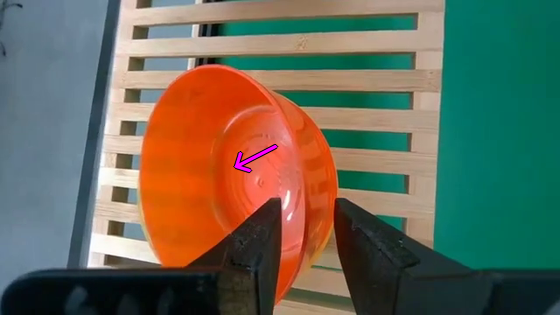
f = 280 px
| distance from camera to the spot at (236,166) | 18 centimeters. |
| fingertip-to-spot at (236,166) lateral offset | Left by 4 centimeters. |
